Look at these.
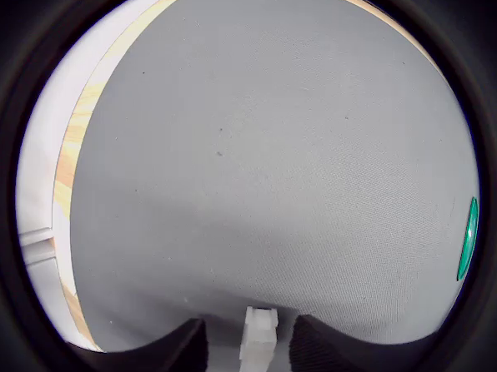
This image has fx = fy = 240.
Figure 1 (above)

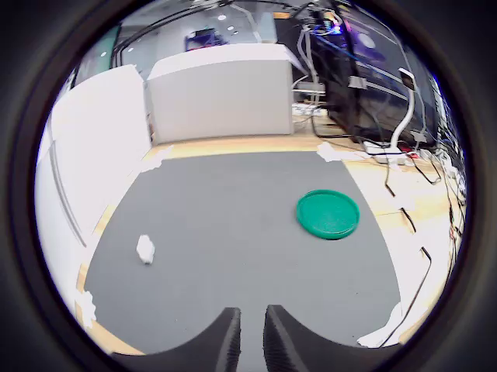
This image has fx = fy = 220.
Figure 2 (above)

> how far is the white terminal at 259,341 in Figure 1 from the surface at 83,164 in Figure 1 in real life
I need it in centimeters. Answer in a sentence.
In the real scene, the surface at 83,164 in Figure 1 and the white terminal at 259,341 in Figure 1 are separated by 11.4 cm, point to point.
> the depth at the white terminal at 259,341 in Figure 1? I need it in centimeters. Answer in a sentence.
In camera coordinates, the white terminal at 259,341 in Figure 1 has a depth of 5.8 cm.
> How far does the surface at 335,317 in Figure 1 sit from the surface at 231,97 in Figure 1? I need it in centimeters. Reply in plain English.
Straight-line distance, the surface at 231,97 in Figure 1 to the surface at 335,317 in Figure 1: 10.1 cm.
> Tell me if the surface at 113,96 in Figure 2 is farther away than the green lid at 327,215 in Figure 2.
Yes
